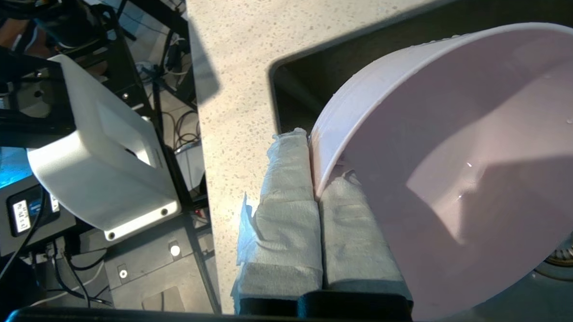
Input: What's the range from the camera to the surface at <163, 154> in cm?
Output: 53.5
Input: Give the depth of the surface at <302, 107> relative to the camera. [cm]
Output: 39.8
Input: What's the camera's distance to the surface at <306, 21> in cm?
Output: 34.0
Input: Tell me if the surface at <211, 19> is beyond 19 cm from the camera.
Output: Yes
Input: Of the surface at <251, 135> and the surface at <437, 219>, which is a longer way from the camera?
Output: surface at <251, 135>
Input: distance from camera to the surface at <321, 64> in cm?
Output: 36.6
